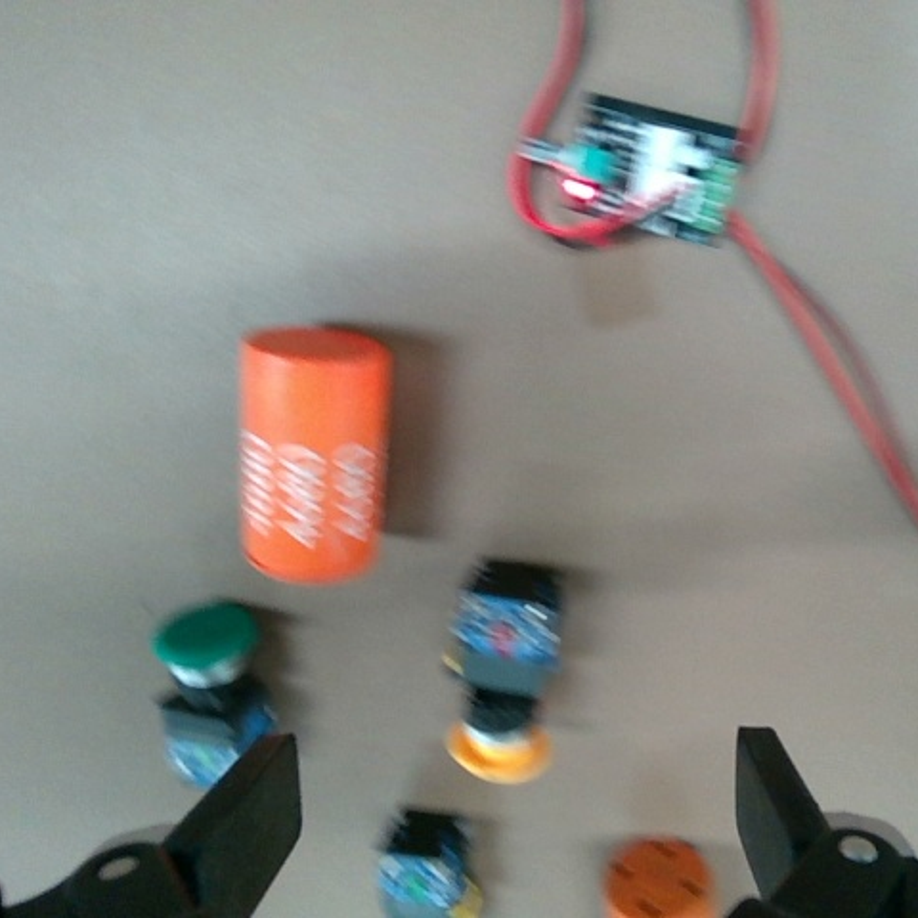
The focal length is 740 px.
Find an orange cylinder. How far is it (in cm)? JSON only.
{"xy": [314, 479], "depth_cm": 24.5}
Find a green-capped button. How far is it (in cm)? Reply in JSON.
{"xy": [211, 679], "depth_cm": 30.0}
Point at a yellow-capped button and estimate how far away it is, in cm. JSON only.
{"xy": [502, 679], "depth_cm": 27.5}
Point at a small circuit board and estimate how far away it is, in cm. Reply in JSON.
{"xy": [649, 169], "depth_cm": 22.3}
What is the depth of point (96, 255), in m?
0.274
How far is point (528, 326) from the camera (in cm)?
25.7
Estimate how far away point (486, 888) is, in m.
0.353
